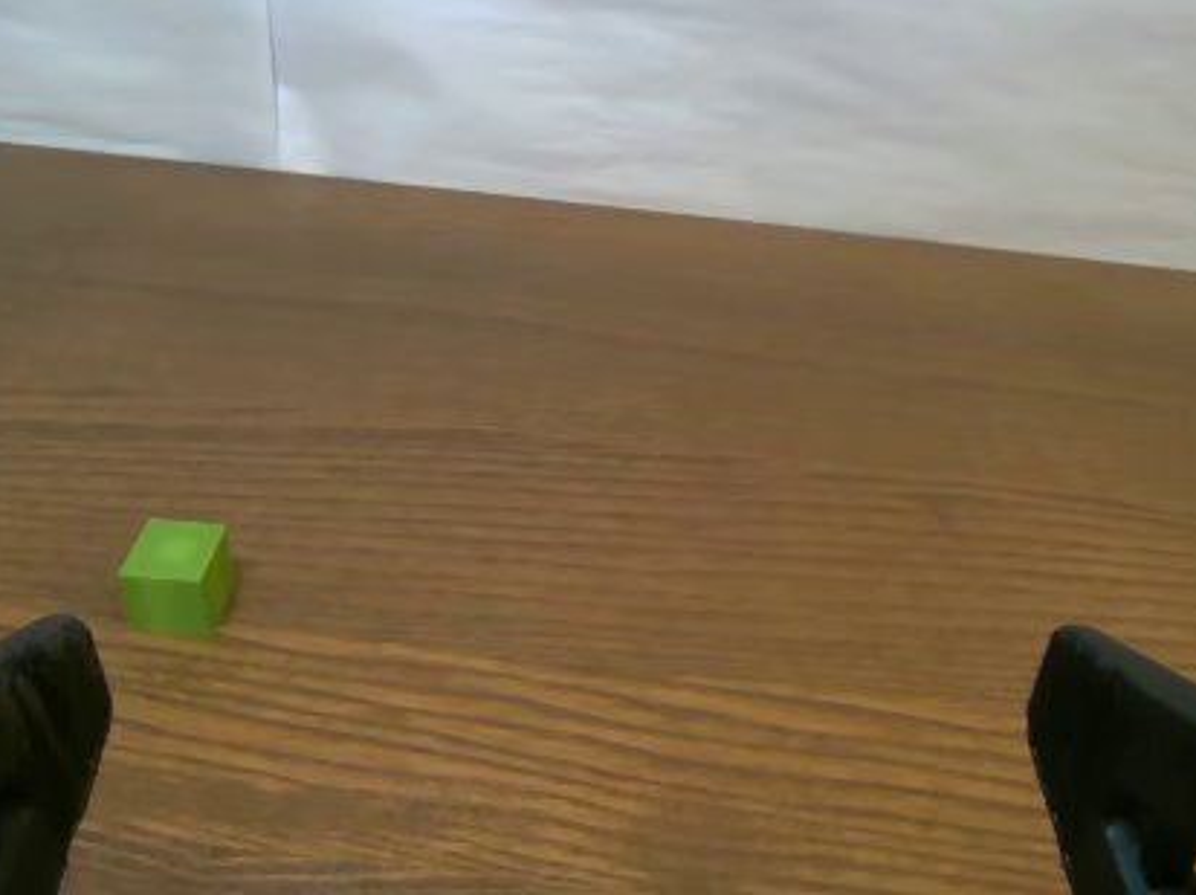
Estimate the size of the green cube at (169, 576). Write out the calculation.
Real size ≈ 3.5 cm
Edge pixels: (119, 571), (232, 584)
Size in pixels = √((232 − 119)² + (584 − 571)²) = 114 px
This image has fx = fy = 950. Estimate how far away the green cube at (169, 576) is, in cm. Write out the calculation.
Depth = focal length × real size / size in pixels = 950 × 3.5 / 114 = 29.2 cm
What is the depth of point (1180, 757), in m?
0.076
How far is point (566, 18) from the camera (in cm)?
56.8
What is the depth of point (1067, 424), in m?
0.461
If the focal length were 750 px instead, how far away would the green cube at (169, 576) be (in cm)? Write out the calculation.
Depth = focal length × real size / size in pixels = 750 × 3.5 / 114 = 23.0 cm
